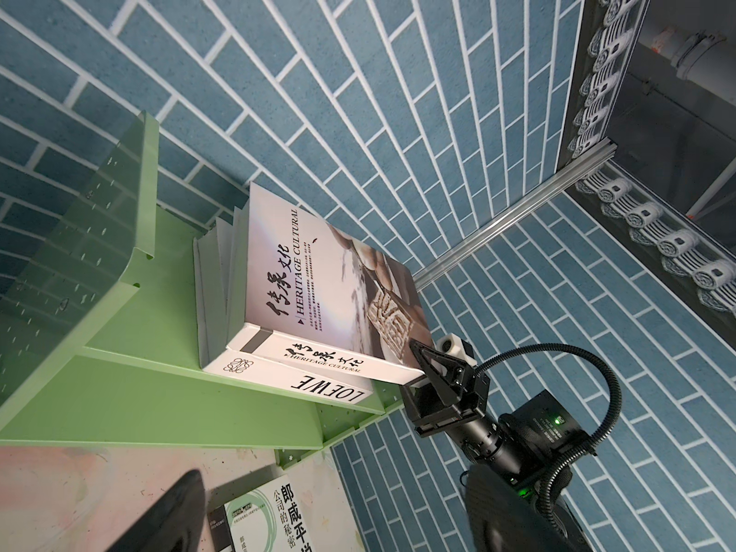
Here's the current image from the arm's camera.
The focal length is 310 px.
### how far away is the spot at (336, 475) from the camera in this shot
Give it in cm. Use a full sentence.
The z-distance from the camera to the spot at (336, 475) is 78.6 centimetres.

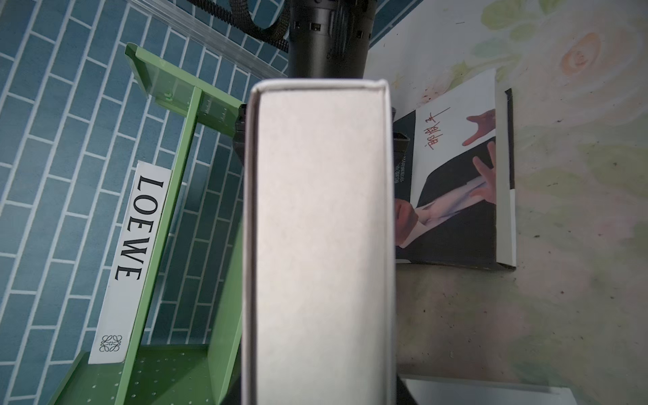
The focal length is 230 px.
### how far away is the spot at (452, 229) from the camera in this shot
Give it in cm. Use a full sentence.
The z-distance from the camera to the spot at (452, 229) is 21.1 centimetres.

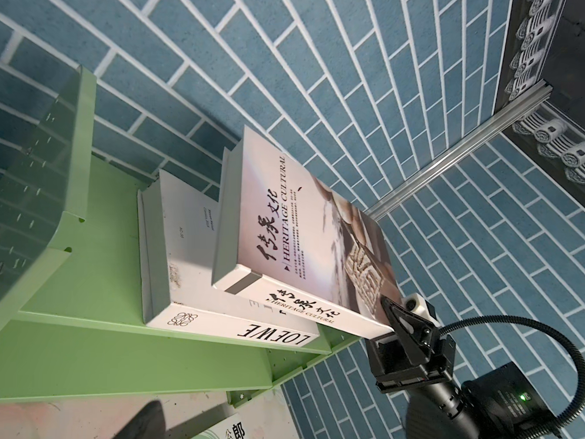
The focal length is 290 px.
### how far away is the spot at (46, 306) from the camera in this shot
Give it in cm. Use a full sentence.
The z-distance from the camera to the spot at (46, 306) is 20.8 centimetres.

